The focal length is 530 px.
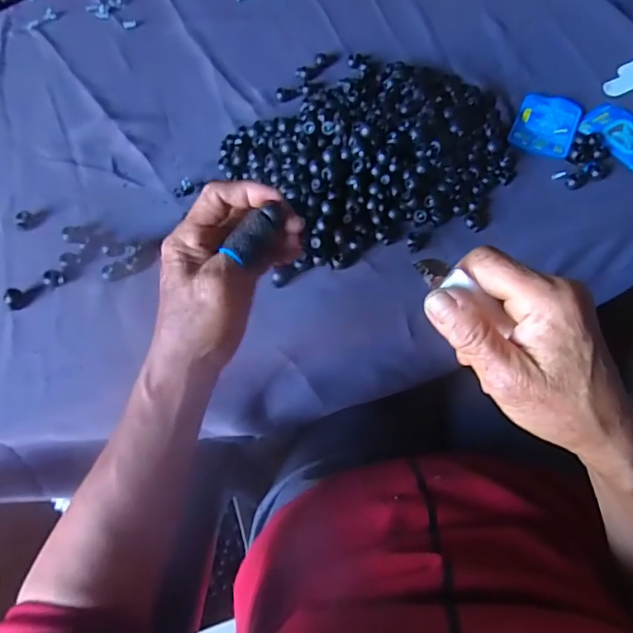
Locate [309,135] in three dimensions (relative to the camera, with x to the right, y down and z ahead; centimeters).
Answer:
(-0.4, -17.4, 52.4)

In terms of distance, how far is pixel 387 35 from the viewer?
67.6cm

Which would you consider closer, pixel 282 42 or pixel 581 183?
pixel 581 183

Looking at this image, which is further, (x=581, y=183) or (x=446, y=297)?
(x=581, y=183)

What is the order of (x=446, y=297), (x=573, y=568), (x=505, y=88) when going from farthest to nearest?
(x=505, y=88) > (x=573, y=568) > (x=446, y=297)

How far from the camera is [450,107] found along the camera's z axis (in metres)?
0.547

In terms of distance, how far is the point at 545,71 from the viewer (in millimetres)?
610

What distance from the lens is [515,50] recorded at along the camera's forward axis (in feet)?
2.081

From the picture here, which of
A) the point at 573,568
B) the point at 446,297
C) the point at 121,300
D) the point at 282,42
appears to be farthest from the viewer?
the point at 282,42

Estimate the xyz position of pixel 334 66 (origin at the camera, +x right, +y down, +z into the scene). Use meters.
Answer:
(0.024, -0.295, 0.639)

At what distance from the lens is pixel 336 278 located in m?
0.494

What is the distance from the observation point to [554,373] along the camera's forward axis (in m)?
0.226

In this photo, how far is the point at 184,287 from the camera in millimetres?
328

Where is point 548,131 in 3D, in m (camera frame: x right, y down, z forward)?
(0.254, -0.201, 0.558)

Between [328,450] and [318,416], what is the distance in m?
0.044

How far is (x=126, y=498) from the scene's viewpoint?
331 millimetres

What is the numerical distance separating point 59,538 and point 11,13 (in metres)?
0.721

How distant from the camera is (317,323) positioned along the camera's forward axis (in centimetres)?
50.8

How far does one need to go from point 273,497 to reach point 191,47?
0.546 meters

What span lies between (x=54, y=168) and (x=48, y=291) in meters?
0.158

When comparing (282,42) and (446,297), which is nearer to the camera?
(446,297)

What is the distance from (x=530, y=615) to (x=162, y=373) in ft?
0.795

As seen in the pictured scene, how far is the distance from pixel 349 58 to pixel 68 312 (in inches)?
16.69
